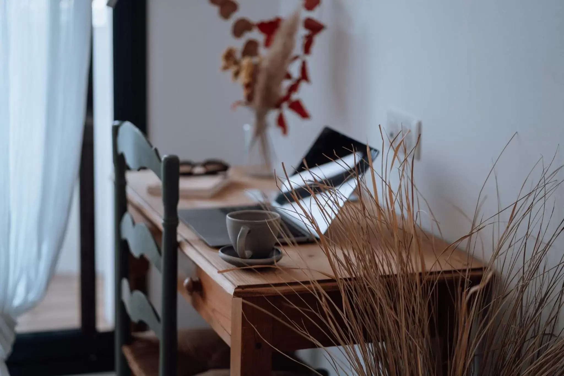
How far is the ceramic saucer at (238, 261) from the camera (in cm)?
247.3
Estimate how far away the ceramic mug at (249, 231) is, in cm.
245.1
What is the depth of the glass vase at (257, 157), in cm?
333.9
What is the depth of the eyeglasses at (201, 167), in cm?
320.7
